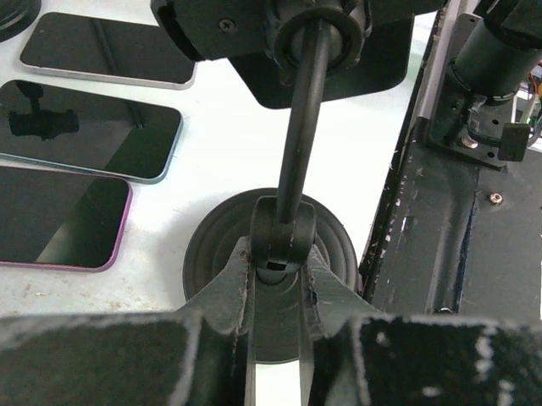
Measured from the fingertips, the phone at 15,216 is 21 centimetres away.
